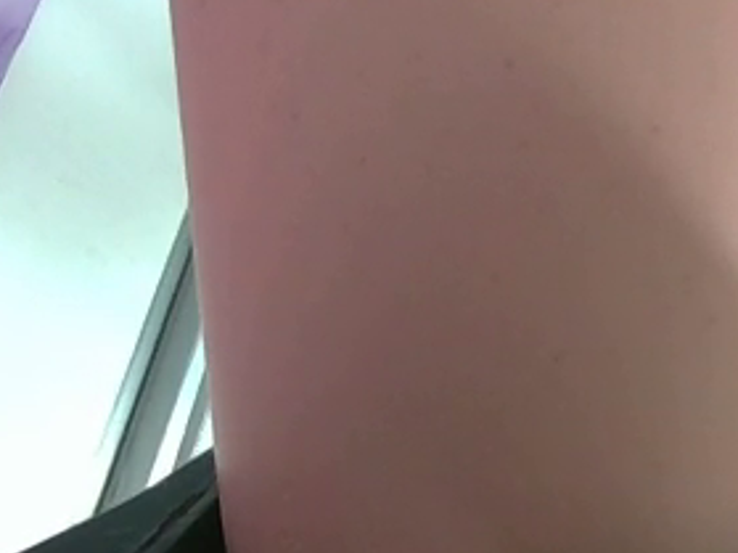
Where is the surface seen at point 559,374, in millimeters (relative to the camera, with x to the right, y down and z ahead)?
(14, 7, 73)

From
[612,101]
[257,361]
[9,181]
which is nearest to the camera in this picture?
[612,101]

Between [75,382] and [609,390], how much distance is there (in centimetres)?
35.5

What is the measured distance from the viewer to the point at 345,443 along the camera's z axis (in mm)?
82

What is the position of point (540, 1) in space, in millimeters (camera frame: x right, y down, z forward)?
(11, -17, 63)

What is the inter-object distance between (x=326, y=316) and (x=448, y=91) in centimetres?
2.0

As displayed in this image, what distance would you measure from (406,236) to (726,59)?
0.080 feet

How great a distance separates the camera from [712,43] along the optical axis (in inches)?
2.48

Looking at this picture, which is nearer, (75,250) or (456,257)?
(456,257)

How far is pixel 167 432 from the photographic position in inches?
17.51

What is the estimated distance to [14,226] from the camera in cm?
38.8

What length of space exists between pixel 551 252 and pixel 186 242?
0.409 m

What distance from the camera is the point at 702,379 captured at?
7.3 cm

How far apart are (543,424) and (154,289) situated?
1.268 feet

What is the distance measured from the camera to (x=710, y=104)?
6.4 cm

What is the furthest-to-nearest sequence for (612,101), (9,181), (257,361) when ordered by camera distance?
1. (9,181)
2. (257,361)
3. (612,101)

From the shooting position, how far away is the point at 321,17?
69 millimetres

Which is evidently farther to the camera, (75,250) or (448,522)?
(75,250)

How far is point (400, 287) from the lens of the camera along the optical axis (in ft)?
0.242

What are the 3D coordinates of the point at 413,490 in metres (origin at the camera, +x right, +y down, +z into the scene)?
(0.004, 0.017, 0.080)

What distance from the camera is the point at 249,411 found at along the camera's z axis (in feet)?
0.292
